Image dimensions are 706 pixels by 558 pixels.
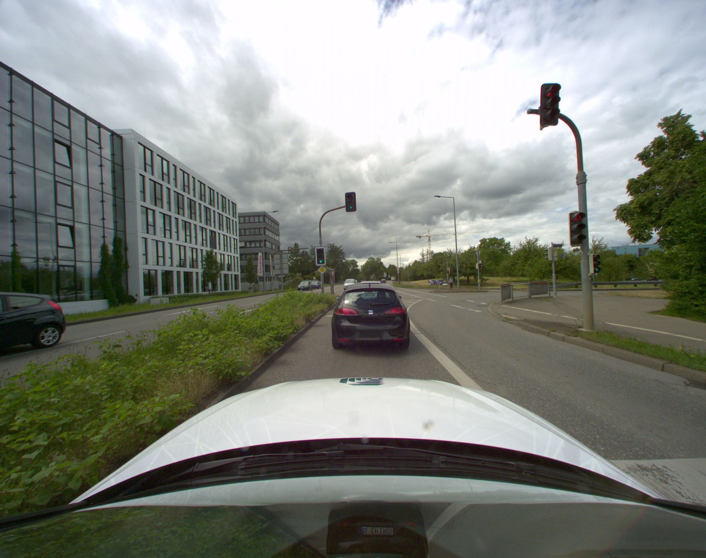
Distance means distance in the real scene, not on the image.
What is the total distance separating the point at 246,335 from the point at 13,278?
26395 millimetres

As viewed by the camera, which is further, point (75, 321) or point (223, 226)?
point (223, 226)

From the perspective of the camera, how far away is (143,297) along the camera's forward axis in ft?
95.2

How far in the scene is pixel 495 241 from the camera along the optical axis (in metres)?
60.0

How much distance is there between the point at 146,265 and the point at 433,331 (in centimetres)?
3415

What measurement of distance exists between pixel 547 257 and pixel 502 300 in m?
5.73

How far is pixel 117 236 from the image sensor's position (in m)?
27.8

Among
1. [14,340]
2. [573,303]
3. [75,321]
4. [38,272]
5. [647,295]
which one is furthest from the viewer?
[38,272]

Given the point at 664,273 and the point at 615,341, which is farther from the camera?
the point at 664,273

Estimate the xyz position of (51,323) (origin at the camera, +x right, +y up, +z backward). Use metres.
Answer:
(-7.88, -1.16, -6.78)

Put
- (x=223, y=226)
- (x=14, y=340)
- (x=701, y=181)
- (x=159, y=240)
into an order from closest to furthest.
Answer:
(x=14, y=340), (x=701, y=181), (x=159, y=240), (x=223, y=226)

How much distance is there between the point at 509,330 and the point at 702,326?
550 centimetres

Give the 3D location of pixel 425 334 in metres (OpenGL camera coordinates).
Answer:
(1.86, -1.55, -7.29)

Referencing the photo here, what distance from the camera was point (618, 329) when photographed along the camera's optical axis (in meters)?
7.06

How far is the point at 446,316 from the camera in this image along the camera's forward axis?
1064 cm

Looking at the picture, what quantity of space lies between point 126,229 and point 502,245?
6493 cm

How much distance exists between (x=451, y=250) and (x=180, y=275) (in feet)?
154

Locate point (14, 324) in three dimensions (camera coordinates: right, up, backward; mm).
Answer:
(-7808, -1048, -5999)

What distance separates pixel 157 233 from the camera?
31558 mm

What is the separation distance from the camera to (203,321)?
5.80 meters

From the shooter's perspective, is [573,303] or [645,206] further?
[645,206]

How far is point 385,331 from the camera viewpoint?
5232 millimetres

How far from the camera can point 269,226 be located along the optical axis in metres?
74.5
